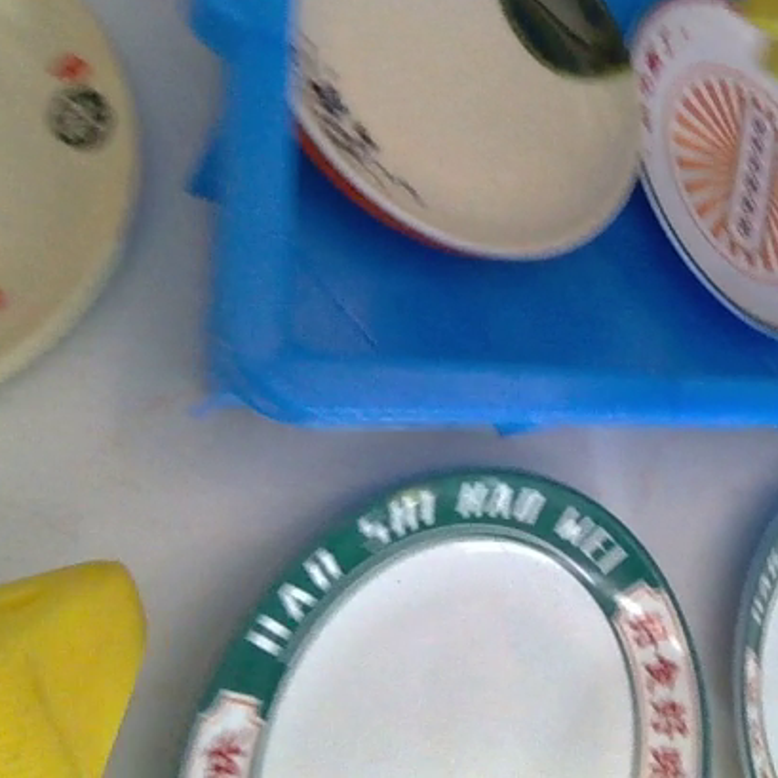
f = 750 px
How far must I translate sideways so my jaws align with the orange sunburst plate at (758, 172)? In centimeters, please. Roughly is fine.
Right by 12 cm
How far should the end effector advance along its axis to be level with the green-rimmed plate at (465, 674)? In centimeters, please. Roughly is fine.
9 cm
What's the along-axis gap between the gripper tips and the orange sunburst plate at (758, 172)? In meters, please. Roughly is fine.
0.29 m
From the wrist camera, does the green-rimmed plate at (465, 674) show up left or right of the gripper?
Left
